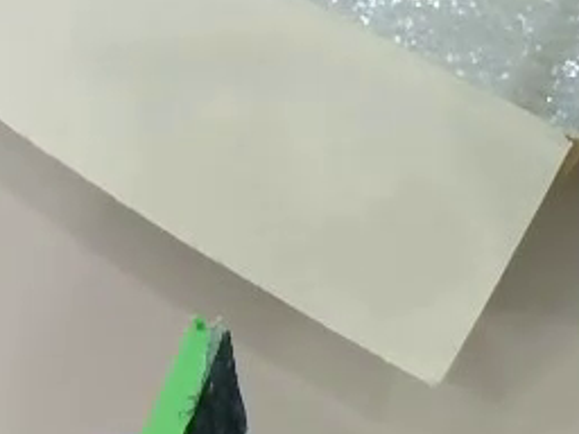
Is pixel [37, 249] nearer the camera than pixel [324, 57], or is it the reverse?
Pixel [324, 57].

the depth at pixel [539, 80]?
Roughly 0.39 metres.

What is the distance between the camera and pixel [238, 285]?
Roughly 0.42 metres.

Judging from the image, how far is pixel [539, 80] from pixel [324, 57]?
Roughly 0.13 metres.

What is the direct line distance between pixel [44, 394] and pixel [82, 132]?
Roughly 0.15 metres.

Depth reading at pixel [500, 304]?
Roughly 0.39 metres.

